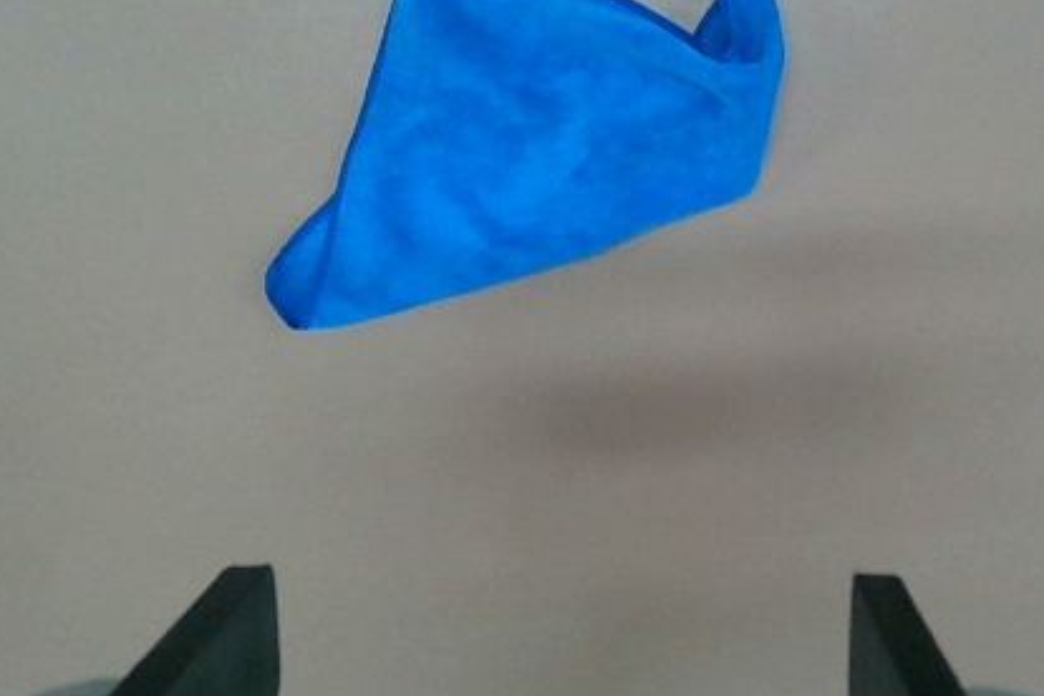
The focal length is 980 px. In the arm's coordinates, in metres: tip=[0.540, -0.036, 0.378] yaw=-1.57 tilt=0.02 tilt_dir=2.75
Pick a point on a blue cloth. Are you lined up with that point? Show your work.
Blue cloth: pixel (543, 122)
Going straight down, the gripper lands at: (616, 251)
Gap right in the image ≈ -0.038 m
Gap up in the image ≈ 0.073 m
Image right, in the arm's axes = (cos(yaw), sin(yaw)) = (cos(-1.57), sin(-1.57)) = (0.001, -1.000)
Image up, in the arm's axes = (-sin(yaw), cos(yaw)) = (1.000, 0.001)
Move = gap right × image right + gap up × image up = -0.038 × (0.001, -1.000) + 0.073 × (1.000, 0.001) = (0.073, 0.038) m
New position = tip + move = (0.540, -0.036) + (0.073, 0.038) = (0.613, 0.002) m
Length of the move = √(0.073² + 0.038²) = 0.082 m
Lined up (within 0.02 m)? 0.082 ≥ 0.02, so no
